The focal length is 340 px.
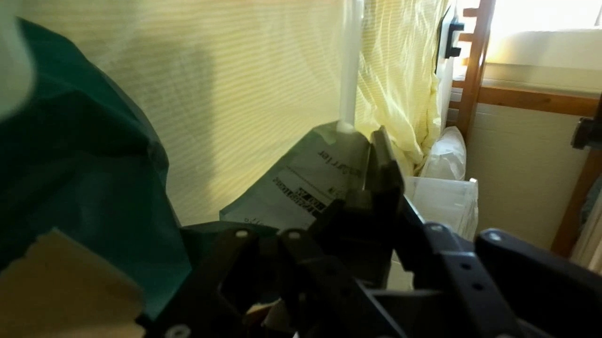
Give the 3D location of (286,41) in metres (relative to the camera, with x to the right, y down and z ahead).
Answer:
(-0.025, -0.191, 0.504)

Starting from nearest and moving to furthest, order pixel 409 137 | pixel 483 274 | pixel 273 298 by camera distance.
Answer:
pixel 483 274 < pixel 273 298 < pixel 409 137

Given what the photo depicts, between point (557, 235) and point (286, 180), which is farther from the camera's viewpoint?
point (557, 235)

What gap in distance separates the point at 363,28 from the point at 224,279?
27.08 inches

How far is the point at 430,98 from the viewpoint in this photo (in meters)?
1.226

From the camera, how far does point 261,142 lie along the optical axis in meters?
0.507

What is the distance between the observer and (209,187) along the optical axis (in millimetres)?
447

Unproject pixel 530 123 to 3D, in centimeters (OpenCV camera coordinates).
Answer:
(100.5, -21.4, 153.0)

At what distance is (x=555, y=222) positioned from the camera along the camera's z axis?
1.620m

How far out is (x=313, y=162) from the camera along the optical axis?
0.540 ft

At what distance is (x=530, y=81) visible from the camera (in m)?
1.483

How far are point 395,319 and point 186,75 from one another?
1.176 feet

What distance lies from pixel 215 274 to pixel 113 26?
0.299 meters

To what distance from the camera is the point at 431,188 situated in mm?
1184

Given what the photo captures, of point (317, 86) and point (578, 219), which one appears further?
point (578, 219)

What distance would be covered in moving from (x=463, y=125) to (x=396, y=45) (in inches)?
37.76

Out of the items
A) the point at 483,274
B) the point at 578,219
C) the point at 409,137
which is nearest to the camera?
the point at 483,274

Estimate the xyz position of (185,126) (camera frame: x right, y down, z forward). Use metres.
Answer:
(-0.135, -0.051, 0.391)

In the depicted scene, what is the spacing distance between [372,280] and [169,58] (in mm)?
321

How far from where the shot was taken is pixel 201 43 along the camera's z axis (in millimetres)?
387

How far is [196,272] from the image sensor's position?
0.101 metres

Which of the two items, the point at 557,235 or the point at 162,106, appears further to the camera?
the point at 557,235

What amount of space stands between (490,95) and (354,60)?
1.165 metres
